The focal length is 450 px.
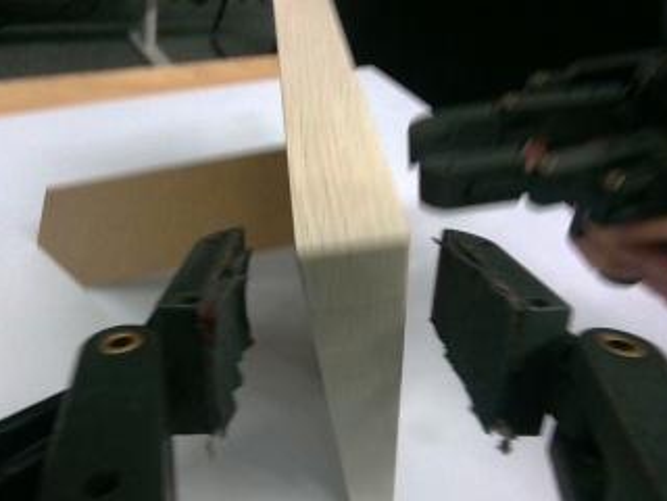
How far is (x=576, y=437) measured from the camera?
70 millimetres

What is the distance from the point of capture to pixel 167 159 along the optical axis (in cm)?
36.4

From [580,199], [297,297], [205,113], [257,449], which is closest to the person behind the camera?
[580,199]

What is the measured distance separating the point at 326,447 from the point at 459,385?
0.342ft

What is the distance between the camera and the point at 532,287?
81 mm

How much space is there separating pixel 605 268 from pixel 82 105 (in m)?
0.408

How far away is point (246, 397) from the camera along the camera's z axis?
0.249 meters

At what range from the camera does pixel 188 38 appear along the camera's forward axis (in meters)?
1.914

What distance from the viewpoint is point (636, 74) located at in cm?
20.6

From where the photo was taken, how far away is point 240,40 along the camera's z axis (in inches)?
80.95

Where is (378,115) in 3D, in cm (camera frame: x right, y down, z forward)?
(5.1, -15.6, 53.0)

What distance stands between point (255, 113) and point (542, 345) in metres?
0.422

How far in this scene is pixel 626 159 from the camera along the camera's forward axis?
178 millimetres

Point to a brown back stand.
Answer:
(161, 224)

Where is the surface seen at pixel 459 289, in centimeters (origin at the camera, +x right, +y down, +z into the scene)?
(2.5, 0.8, 9.4)

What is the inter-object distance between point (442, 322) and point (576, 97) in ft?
0.507

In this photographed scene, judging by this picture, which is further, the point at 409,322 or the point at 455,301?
the point at 409,322

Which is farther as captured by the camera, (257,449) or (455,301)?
(257,449)
